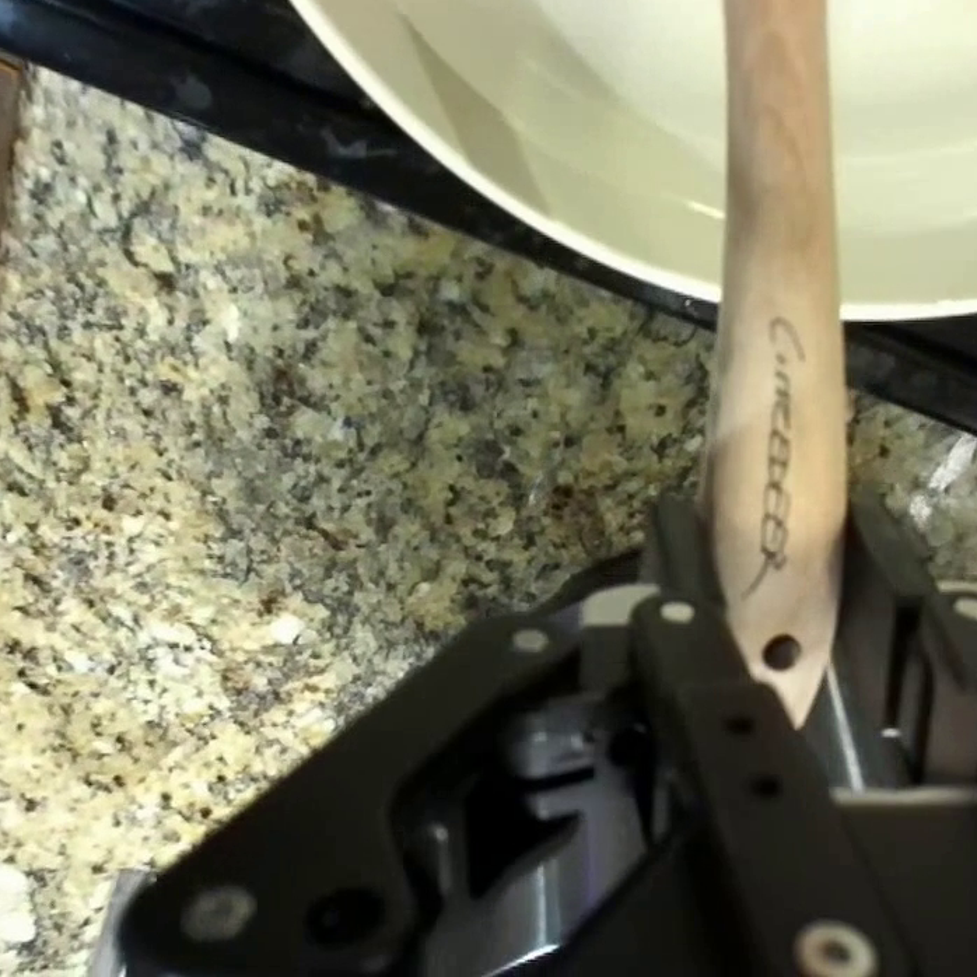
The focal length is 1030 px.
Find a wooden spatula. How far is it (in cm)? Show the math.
Position in the image: (778, 478)
Endpoints: (717, 346), (841, 346)
Size in pixels = 841 - 717 = 124 px
Real size ≈ 2.0 cm
Depth = focal length * real size / size in pixels = 1030 * 2.0 / 124 = 16.6 cm
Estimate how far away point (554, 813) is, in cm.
12.1
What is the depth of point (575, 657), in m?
0.124
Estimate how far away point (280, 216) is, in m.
0.340
